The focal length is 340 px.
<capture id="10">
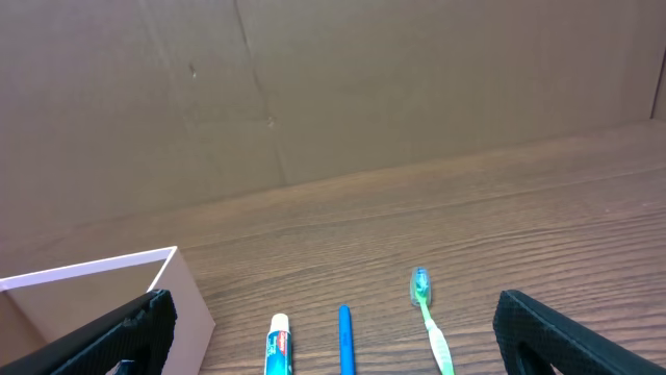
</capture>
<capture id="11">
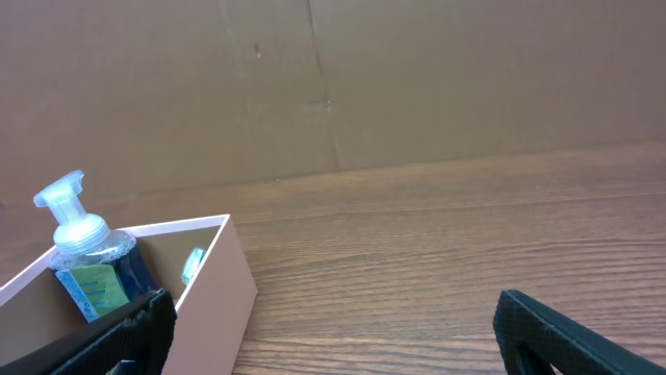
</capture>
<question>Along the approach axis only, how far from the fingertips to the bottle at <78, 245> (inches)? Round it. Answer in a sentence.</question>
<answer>That'd be 7 in.</answer>
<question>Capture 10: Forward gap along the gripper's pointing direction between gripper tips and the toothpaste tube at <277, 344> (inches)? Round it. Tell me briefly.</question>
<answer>5 in from the fingertips.</answer>
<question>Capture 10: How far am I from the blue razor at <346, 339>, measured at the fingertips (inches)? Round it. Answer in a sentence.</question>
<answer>Distance is 9 in.</answer>
